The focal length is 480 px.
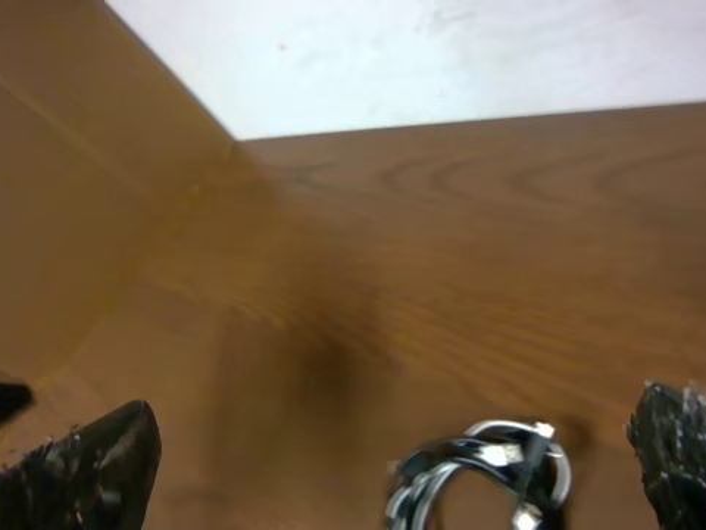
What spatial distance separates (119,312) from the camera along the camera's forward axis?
84.6cm

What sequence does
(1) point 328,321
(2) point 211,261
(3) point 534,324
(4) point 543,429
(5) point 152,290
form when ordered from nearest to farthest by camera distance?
(4) point 543,429
(3) point 534,324
(1) point 328,321
(2) point 211,261
(5) point 152,290

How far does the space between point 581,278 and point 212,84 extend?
76.9 cm

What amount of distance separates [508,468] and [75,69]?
913 mm

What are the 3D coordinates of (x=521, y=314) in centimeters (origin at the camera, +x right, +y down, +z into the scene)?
(14.8, 4.3, 41.1)

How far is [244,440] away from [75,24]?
2.506ft

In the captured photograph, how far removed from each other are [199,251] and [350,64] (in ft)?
1.289

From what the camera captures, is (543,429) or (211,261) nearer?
(543,429)

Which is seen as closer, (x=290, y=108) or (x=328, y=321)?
(x=328, y=321)

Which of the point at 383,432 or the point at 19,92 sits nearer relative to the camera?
the point at 383,432

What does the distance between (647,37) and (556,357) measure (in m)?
0.312

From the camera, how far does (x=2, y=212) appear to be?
804 millimetres

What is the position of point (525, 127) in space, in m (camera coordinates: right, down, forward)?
(0.202, -0.161, 0.544)

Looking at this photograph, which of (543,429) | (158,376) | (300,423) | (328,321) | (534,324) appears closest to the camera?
(543,429)

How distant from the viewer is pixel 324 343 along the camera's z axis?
0.527 m

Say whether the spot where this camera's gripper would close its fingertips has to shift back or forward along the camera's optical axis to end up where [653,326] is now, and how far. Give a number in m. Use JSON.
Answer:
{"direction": "forward", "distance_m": 0.247}

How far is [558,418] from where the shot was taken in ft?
1.130

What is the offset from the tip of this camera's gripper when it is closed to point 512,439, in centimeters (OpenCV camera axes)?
(10.8, 9.0, 23.8)

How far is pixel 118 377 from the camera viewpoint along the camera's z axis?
2.378 feet

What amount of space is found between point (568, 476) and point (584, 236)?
20.9cm

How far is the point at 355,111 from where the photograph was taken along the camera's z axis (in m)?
0.747

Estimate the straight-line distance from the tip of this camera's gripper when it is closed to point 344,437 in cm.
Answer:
36.9

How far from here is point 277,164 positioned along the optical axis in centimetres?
84.4

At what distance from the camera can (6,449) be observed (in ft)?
2.577

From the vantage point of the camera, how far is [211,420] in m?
0.557

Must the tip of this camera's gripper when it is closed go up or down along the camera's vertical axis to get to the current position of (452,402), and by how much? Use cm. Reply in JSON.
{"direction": "down", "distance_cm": 8.2}

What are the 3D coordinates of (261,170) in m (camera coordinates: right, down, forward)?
(-0.163, -0.170, 0.869)
